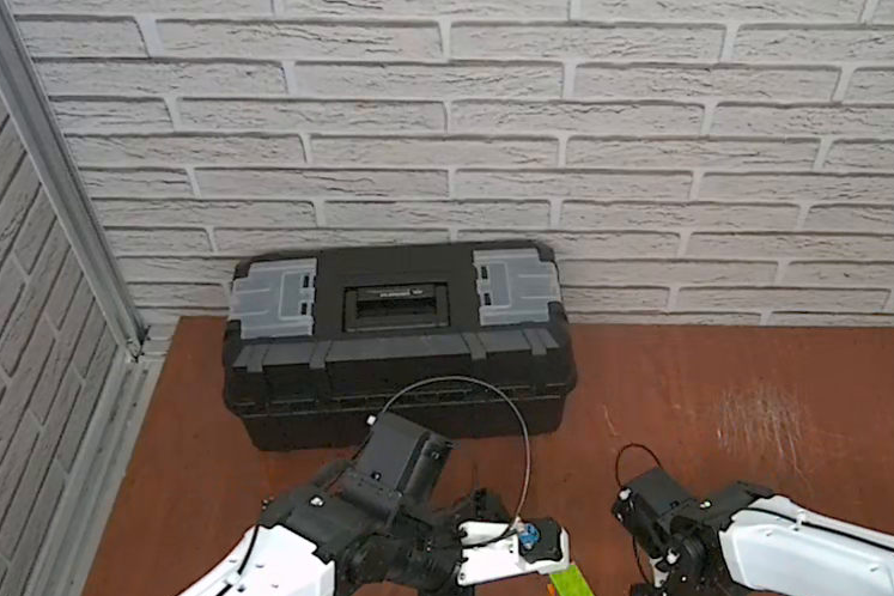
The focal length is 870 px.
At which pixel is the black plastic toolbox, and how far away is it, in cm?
(435, 339), 98.3 cm
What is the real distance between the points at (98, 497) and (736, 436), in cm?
81.2
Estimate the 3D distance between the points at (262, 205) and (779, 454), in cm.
73.3
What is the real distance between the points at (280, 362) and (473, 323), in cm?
22.2
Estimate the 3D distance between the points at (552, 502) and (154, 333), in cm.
64.4
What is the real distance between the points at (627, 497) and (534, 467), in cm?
30.7
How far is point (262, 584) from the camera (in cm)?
53.9
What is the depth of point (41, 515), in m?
1.046
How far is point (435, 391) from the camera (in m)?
1.012
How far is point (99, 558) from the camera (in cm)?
100.3
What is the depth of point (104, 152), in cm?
104.5
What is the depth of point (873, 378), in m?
1.202
